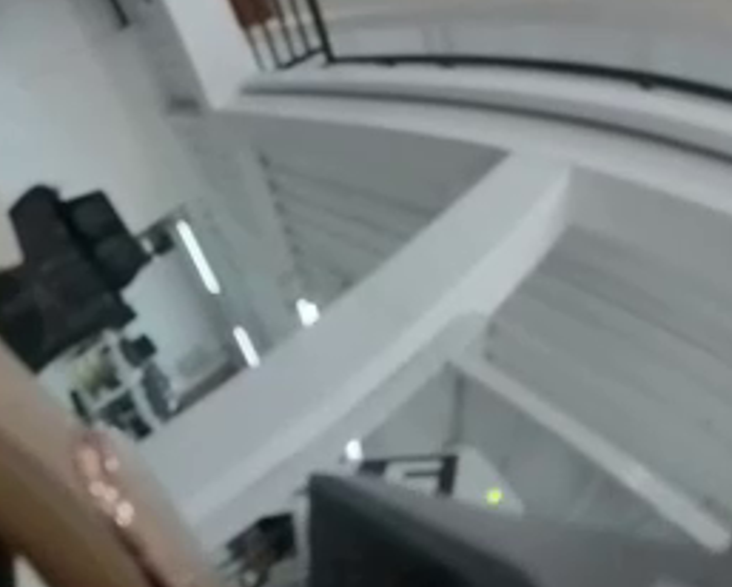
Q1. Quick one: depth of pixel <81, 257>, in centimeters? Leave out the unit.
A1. 107.3

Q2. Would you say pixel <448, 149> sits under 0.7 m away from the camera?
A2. No

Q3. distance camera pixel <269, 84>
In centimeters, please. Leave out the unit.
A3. 272.8

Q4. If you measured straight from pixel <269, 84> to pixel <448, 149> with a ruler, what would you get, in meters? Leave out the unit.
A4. 1.581

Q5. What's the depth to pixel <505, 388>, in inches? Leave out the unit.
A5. 41.6

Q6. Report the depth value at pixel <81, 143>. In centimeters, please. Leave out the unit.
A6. 314.4

